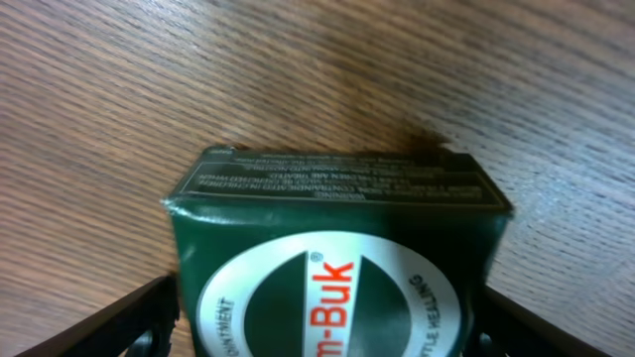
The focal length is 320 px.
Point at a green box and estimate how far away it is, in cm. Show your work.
Pixel: (335, 244)
Opposite edges: (179, 251), (493, 251)
Span in pixels = 493 - 179 = 314 px
Actual span ~ 6.0 cm
Distance = focal length * actual span / span in pixels = 320 * 6.0 / 314 = 6.1 cm
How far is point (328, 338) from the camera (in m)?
0.071
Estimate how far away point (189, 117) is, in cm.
8.1
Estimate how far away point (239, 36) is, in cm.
7.3
